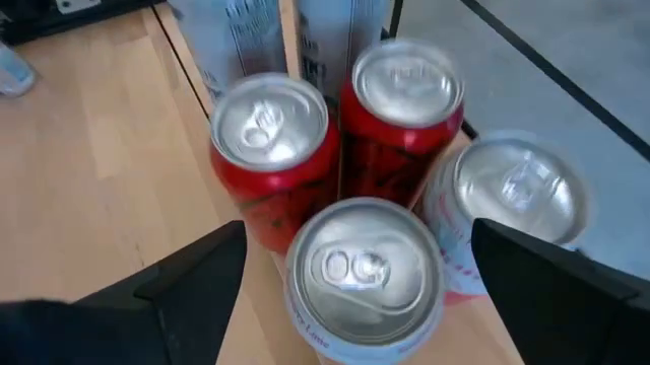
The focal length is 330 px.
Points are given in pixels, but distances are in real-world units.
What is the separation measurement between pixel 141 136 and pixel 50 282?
0.520 feet

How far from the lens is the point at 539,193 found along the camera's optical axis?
13.2 centimetres

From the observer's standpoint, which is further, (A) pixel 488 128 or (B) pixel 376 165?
(A) pixel 488 128

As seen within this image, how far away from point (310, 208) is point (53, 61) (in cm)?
44.0

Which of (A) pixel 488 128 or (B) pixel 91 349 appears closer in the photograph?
(B) pixel 91 349

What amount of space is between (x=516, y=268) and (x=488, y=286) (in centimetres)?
1.5

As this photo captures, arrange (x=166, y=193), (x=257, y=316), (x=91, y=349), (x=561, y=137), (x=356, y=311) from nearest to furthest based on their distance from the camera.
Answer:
1. (x=91, y=349)
2. (x=356, y=311)
3. (x=257, y=316)
4. (x=166, y=193)
5. (x=561, y=137)

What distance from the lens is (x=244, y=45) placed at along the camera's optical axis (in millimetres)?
176

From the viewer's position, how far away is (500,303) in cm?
9.1

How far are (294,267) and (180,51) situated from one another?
39.1 cm

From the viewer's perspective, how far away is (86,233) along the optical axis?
0.991 feet

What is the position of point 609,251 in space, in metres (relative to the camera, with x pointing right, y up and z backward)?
(0.987, -0.238, -1.133)

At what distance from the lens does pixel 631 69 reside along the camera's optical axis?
1.53 meters

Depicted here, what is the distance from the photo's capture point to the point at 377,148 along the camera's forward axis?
163mm

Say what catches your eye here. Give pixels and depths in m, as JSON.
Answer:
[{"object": "pink can", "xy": [365, 276], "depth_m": 0.119}]

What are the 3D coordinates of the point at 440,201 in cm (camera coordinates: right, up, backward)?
(5.1, -0.8, -14.6)

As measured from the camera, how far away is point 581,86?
149.2cm

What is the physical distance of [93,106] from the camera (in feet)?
1.22
